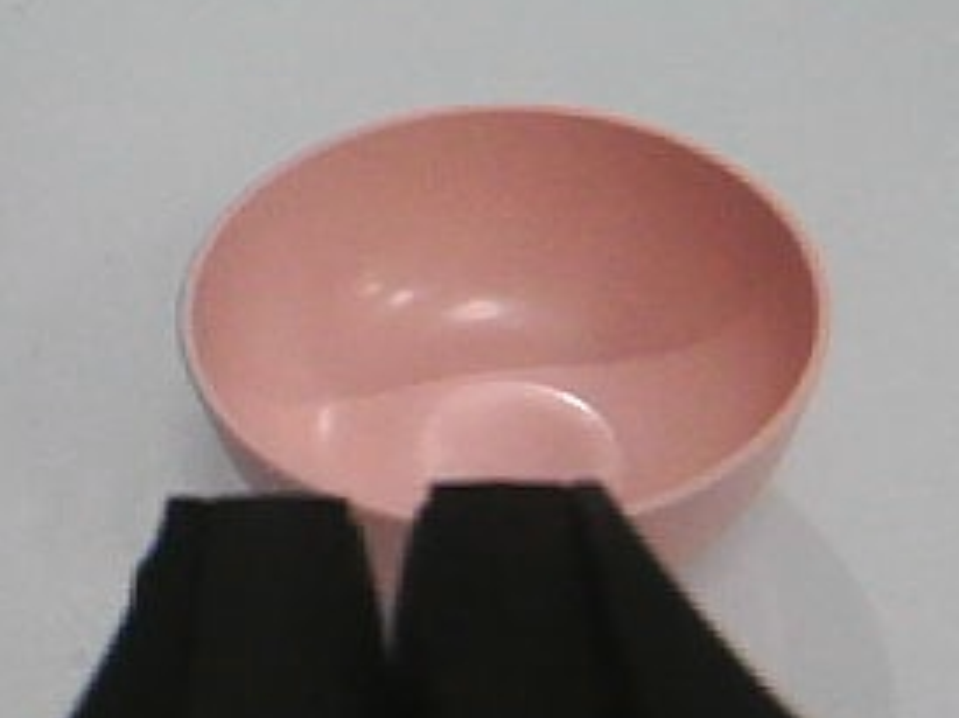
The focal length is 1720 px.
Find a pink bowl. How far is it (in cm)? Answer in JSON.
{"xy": [470, 292], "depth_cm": 41.6}
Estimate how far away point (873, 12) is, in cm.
54.7
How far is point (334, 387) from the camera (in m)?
0.397
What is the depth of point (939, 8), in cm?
54.6
